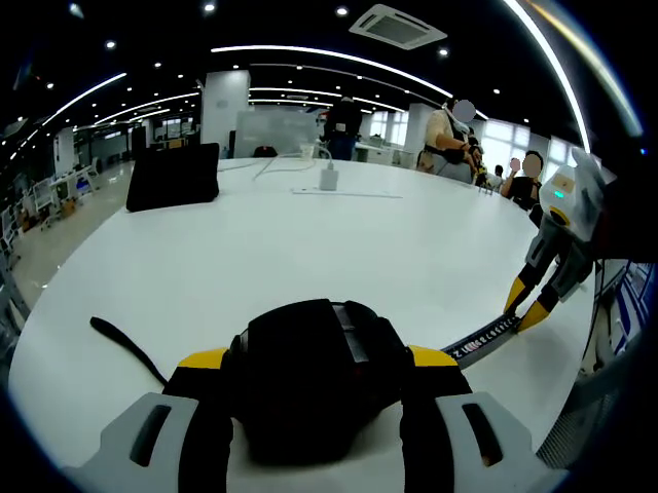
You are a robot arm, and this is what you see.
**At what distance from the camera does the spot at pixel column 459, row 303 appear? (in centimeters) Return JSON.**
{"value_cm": 21.6}

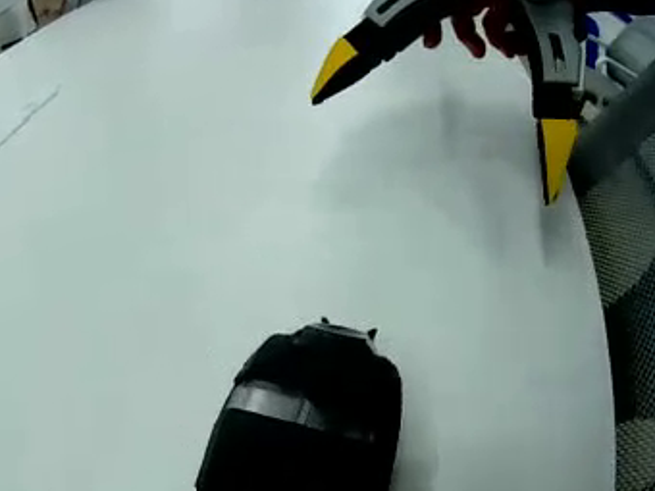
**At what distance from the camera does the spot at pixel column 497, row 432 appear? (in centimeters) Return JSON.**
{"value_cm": 16.0}

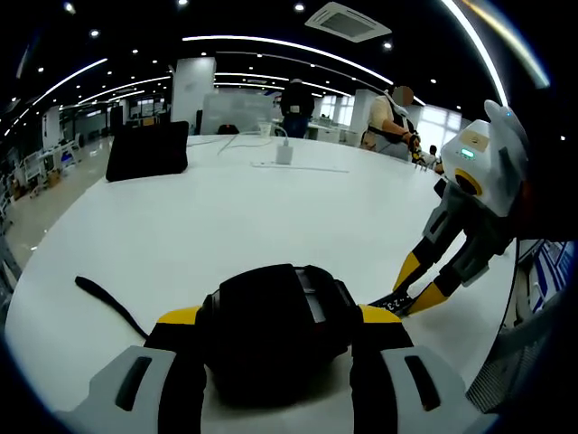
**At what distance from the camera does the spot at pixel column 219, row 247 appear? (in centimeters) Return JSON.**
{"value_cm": 21.4}

